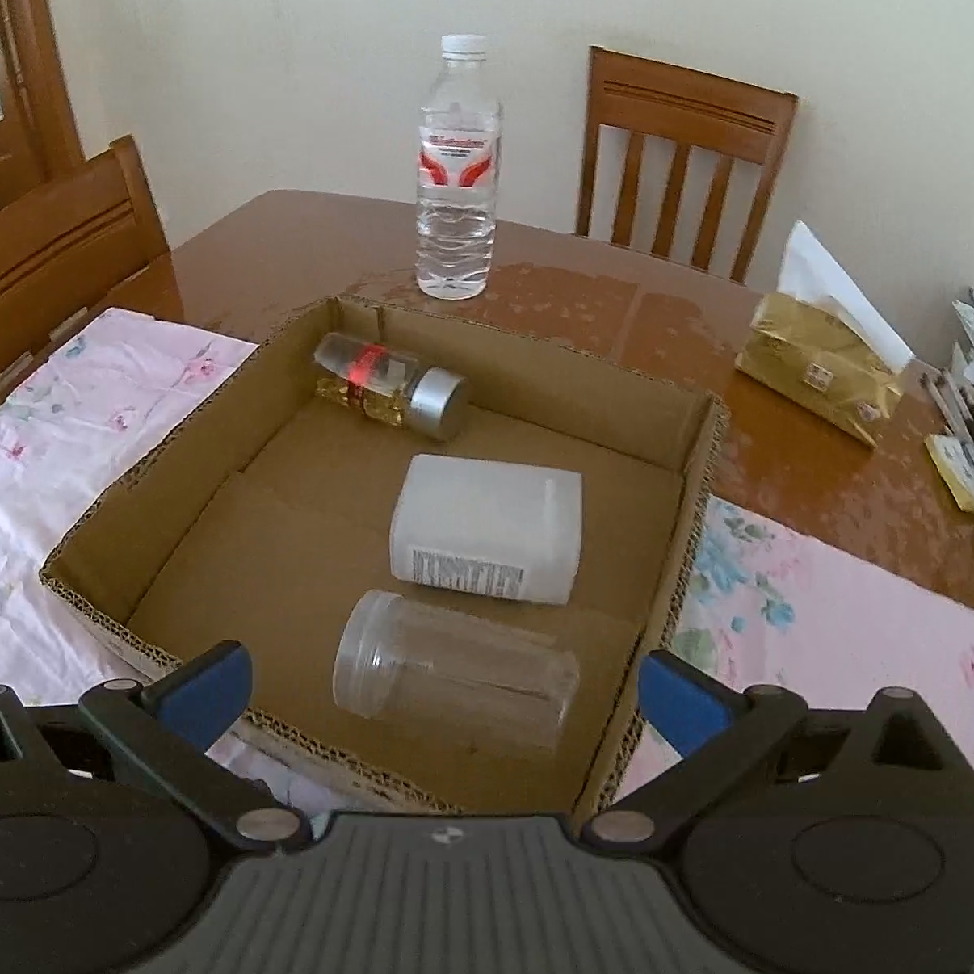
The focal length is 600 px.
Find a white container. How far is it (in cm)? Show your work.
Position in the image: (478, 527)
Edges: (393, 515), (581, 540)
Size in pixels = sqrt((581 - 393)^2 + (540 - 515)^2) = 190 px
Physical size: about 8.5 cm
Distance from the camera = focal length * physical size / size in pixels = 600 * 8.5 / 190 = 26.8 cm
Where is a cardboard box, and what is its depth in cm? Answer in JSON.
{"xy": [249, 527], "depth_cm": 31.9}
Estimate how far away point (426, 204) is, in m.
0.426
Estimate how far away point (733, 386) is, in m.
0.422
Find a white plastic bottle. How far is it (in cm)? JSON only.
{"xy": [460, 115], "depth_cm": 36.4}
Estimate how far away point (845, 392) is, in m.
0.371
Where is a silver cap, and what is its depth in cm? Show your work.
Position in the image: (438, 400)
Edges: (427, 435), (449, 371)
Size in pixels = sqrt((449 - 427)^2 + (435 - 371)^2) = 68 px
Physical size: about 3.8 cm
Distance from the camera = focal length * physical size / size in pixels = 600 * 3.8 / 68 = 33.5 cm
